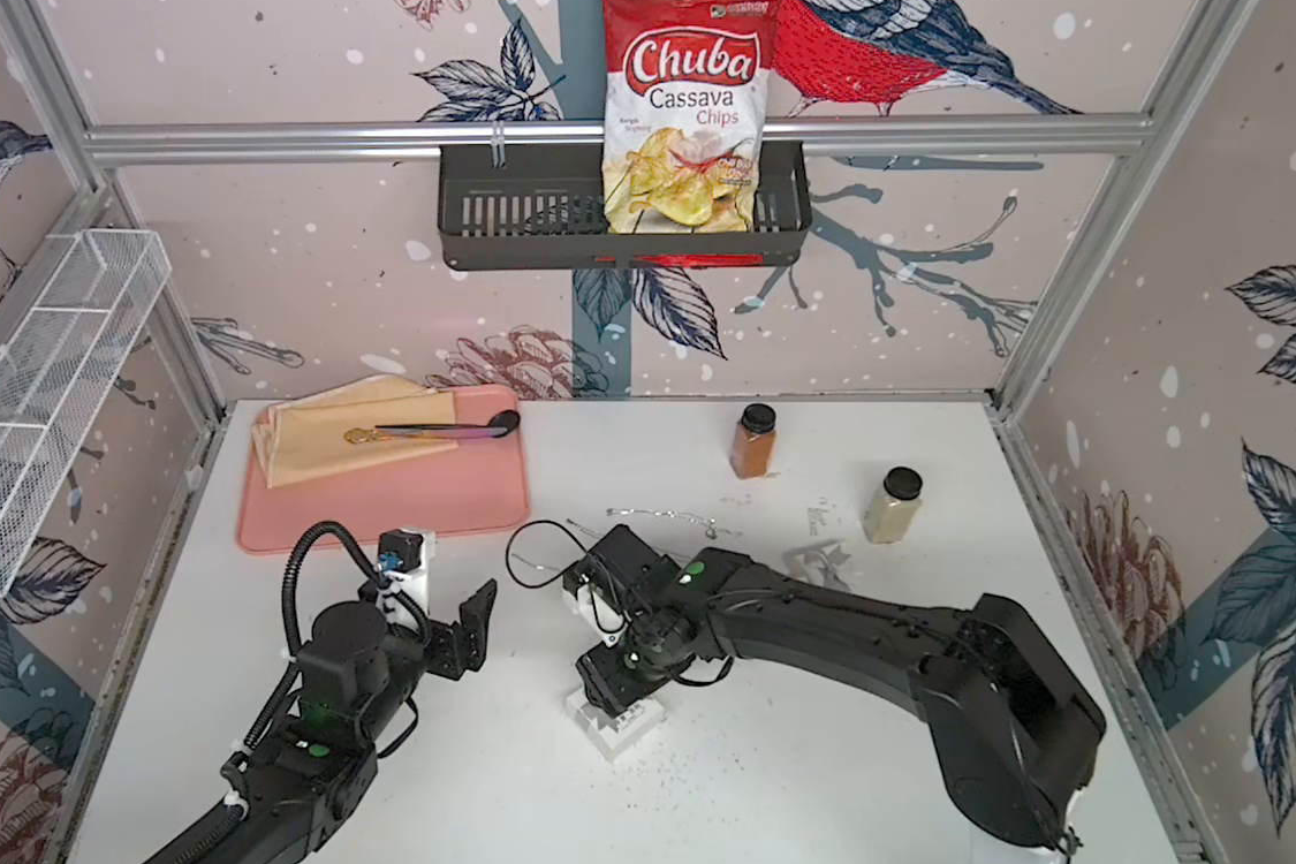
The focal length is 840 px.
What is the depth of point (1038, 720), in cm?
51.5
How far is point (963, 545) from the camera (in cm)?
107.4
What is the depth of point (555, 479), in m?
1.14
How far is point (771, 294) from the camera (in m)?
1.15
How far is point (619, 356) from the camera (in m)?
1.23
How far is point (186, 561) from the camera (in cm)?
107.3
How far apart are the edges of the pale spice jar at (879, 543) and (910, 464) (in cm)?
11.0
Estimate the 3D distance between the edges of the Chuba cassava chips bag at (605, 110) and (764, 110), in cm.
16.4
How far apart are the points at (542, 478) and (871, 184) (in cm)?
55.5
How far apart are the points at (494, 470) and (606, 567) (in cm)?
44.7
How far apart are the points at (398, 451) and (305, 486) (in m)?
0.13
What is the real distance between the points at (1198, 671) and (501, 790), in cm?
76.2
